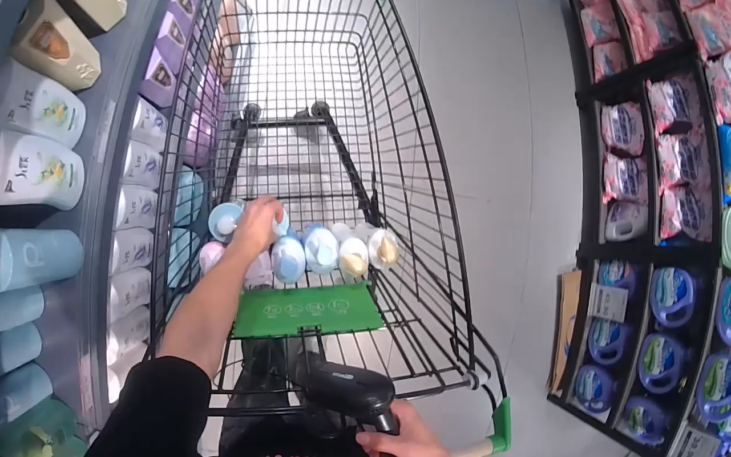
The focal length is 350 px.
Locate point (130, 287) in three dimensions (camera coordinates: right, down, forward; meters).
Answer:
(-0.485, 0.126, 0.604)

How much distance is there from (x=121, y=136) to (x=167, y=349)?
36.1 cm

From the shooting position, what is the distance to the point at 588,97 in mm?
1465

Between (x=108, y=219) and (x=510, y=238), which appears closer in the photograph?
(x=108, y=219)

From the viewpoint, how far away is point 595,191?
4.785 ft

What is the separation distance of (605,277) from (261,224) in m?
1.56

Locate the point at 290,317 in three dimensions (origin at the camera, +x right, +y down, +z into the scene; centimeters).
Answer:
(-13.0, 15.7, 59.2)

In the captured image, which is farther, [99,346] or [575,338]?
[575,338]

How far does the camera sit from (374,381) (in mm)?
353

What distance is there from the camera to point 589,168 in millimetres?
1491

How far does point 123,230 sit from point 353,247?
1.523ft

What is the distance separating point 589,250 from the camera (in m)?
1.48

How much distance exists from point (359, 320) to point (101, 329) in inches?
17.38

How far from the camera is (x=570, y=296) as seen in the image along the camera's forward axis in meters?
1.49

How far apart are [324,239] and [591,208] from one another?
149.0cm

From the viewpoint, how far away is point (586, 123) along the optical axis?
4.891ft

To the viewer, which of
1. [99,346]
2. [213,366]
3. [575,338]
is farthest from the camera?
[575,338]

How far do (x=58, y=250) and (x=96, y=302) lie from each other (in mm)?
121

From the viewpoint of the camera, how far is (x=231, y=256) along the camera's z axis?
1.566 feet

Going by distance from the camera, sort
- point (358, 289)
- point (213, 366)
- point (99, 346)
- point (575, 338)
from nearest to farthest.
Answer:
point (213, 366) < point (99, 346) < point (358, 289) < point (575, 338)

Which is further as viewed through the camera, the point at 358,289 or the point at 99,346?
the point at 358,289

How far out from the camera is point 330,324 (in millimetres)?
578

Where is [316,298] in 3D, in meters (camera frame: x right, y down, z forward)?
(-0.092, 0.135, 0.657)
